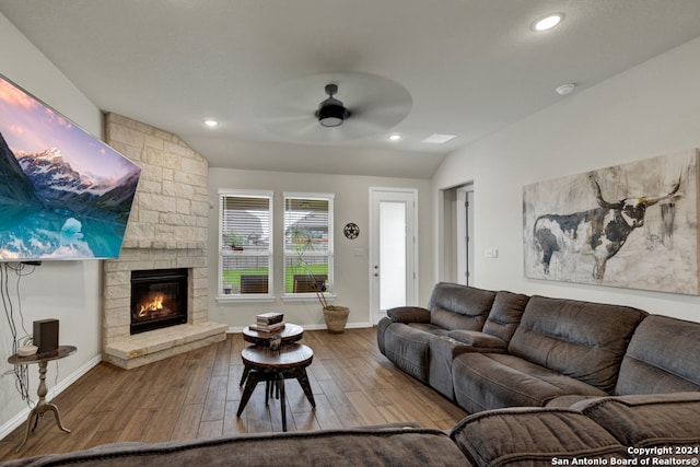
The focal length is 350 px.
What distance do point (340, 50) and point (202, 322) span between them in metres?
4.18

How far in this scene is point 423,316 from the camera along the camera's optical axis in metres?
4.26

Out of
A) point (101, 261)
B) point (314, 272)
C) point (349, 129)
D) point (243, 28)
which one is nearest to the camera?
point (243, 28)

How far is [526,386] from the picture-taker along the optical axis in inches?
91.0

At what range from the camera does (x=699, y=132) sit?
252 cm

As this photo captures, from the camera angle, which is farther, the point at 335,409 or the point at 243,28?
the point at 335,409

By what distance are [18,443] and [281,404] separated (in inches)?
68.9

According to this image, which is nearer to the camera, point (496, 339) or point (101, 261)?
point (496, 339)

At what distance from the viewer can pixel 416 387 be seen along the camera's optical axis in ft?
11.1

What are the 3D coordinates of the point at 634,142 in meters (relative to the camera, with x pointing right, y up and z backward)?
(2.38, 0.76, -2.95)

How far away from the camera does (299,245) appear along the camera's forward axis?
19.1 feet

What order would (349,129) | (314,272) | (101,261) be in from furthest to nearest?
1. (314,272)
2. (101,261)
3. (349,129)

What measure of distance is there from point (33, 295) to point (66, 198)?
0.86 m

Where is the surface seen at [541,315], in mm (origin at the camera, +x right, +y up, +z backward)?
(1637, -700, -3018)

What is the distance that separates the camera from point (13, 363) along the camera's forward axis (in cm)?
232

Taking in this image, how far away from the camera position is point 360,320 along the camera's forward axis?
237 inches

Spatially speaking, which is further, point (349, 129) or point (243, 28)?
point (349, 129)

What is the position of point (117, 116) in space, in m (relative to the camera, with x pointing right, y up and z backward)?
(-2.67, 1.35, -4.07)

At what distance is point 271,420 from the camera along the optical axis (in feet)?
9.02

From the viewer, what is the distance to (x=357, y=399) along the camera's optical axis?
3.13 m

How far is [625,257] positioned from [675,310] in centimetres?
51

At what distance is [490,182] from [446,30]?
2726mm

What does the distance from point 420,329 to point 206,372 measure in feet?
7.66
